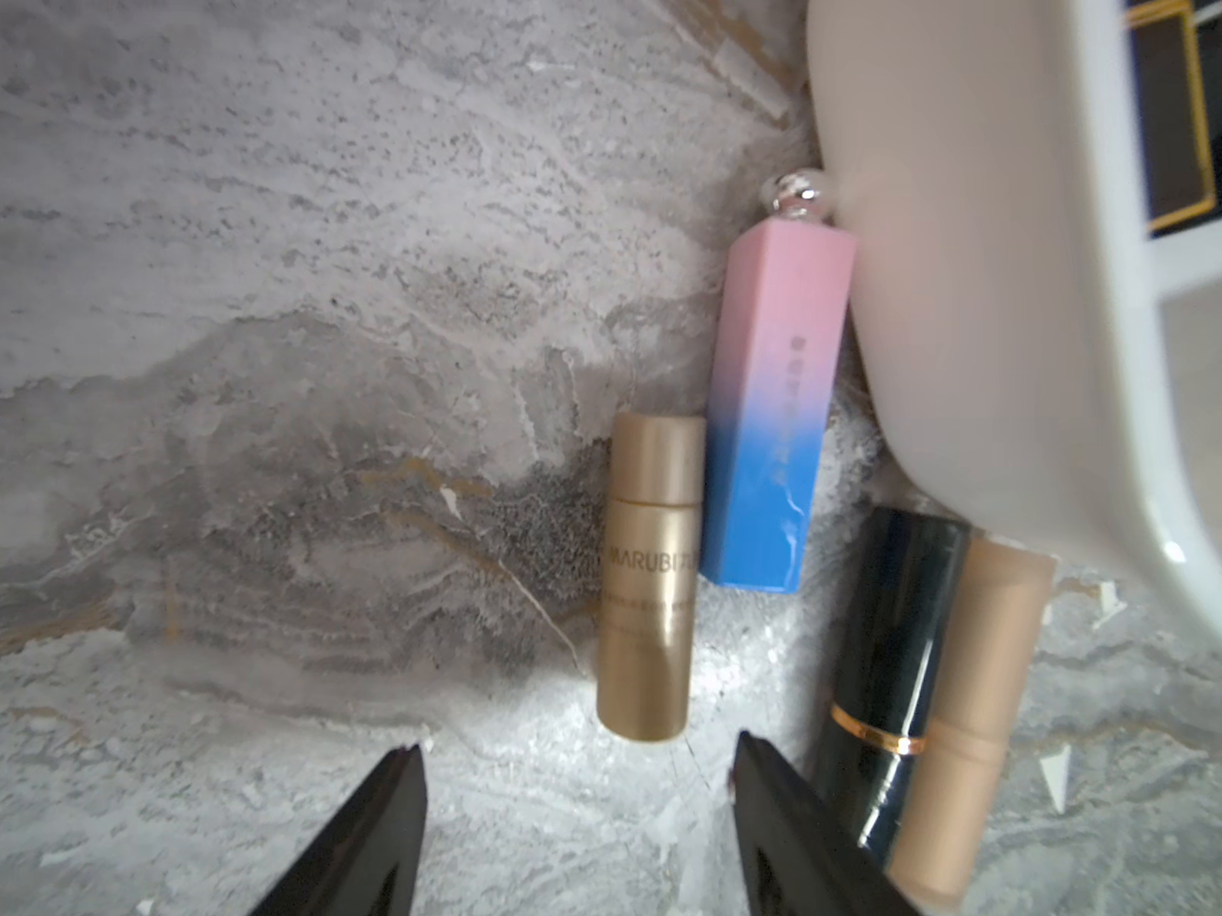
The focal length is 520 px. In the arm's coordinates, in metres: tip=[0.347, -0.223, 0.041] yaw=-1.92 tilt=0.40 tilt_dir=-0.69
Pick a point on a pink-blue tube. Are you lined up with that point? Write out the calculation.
Pink-blue tube: at (772, 398)
Going straight down, the gripper lands at: (562, 687)
Gap right in the picture ≈ 0.039 m
Gap up in the picture ≈ 0.063 m
Picture right, in the arm's axes = (cos(yaw), sin(yaw)) = (cos(-1.92), sin(-1.92)) = (-0.342, -0.940)
Picture up, in the arm's axes = (-sin(yaw), cos(yaw)) = (0.940, -0.342)
Move = gap right * picture right + gap up * picture up = 0.039 * (-0.342, -0.940) + 0.063 * (0.940, -0.342) = (0.046, -0.058) m
Goal = tip + move = (0.347, -0.223) + (0.046, -0.058) = (0.393, -0.281) m
Distance to move = sqrt(0.046^2 + (-0.058)^2) = 0.074 m
Lined up (within 0.02 m)? 0.074 >= 0.02, so no
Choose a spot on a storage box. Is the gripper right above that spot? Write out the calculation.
Storage box: at (972, 319)
Going straight down, the gripper lands at: (562, 687)
Gap right in the picture ≈ 0.063 m
Gap up in the picture ≈ 0.075 m
Picture right, in the arm's axes = (cos(yaw), sin(yaw)) = (cos(-1.92), sin(-1.92)) = (-0.342, -0.940)
Picture up, in the arm's axes = (-sin(yaw), cos(yaw)) = (0.940, -0.342)
Move = gap right * picture right + gap up * picture up = 0.063 * (-0.342, -0.940) + 0.075 * (0.940, -0.342) = (0.049, -0.085) m
Goal = tip + move = (0.347, -0.223) + (0.049, -0.085) = (0.396, -0.308) m
Distance to move = sqrt(0.049^2 + (-0.085)^2) = 0.098 m
Lined up (within 0.02 m)? 0.098 >= 0.02, so no
